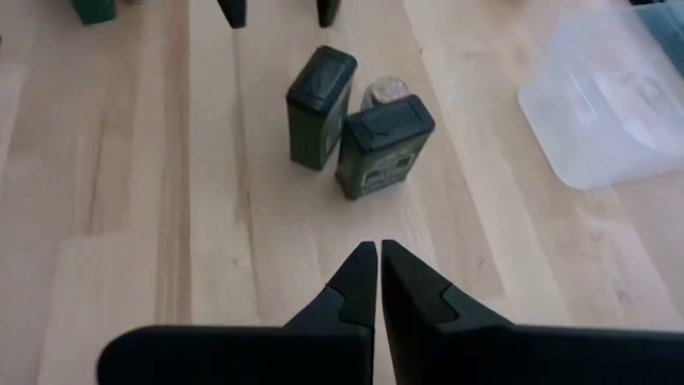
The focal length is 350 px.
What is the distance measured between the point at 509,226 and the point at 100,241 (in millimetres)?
326

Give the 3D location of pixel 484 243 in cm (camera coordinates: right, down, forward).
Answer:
(11.7, 4.1, 28.7)

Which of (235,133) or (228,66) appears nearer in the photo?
(235,133)

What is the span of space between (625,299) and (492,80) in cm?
23.4

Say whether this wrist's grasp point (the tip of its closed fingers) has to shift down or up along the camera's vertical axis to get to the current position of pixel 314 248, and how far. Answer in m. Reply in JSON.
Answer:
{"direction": "down", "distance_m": 0.024}

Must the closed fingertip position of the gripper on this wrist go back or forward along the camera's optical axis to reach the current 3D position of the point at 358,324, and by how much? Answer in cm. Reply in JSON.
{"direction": "back", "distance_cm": 5.1}

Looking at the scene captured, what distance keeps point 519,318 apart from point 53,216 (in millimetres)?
365

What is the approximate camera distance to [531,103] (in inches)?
13.95

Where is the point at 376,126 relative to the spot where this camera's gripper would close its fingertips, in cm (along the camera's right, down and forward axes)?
(1.1, -6.2, 11.5)

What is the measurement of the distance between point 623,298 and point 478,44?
28.3 cm

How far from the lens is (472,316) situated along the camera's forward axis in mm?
61

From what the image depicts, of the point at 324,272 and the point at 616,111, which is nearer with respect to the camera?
the point at 324,272

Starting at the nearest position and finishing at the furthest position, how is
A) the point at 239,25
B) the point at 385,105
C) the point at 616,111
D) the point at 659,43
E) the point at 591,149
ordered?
the point at 239,25 → the point at 385,105 → the point at 591,149 → the point at 616,111 → the point at 659,43

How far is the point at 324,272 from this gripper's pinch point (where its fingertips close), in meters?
0.163

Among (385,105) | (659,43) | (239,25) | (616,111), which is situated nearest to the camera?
(239,25)

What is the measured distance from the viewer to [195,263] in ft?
0.845

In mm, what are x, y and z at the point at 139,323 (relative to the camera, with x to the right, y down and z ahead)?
(-142, 90, 237)

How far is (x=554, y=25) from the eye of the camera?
409 mm

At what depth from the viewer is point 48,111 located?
29.6 centimetres

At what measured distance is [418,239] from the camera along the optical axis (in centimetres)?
28.3

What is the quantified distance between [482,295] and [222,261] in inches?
7.93

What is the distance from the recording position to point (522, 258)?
28.5 cm

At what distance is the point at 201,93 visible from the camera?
31.9cm

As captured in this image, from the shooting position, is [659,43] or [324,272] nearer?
[324,272]

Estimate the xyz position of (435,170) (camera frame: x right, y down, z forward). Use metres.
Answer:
(0.082, -0.021, 0.311)

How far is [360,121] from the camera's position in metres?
0.226

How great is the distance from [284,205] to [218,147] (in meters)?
0.080
